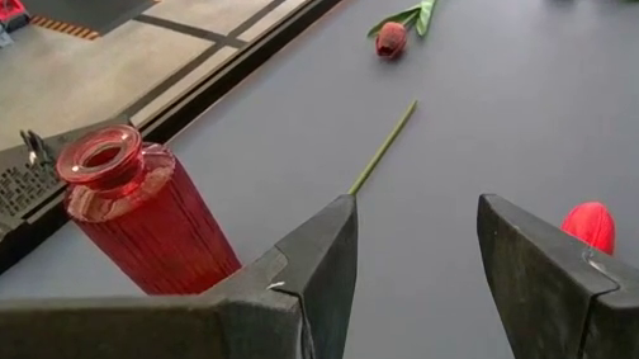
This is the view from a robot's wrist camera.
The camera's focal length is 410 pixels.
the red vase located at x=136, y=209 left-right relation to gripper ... left
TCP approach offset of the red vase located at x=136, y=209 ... 73 millimeters
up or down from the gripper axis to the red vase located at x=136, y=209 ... down
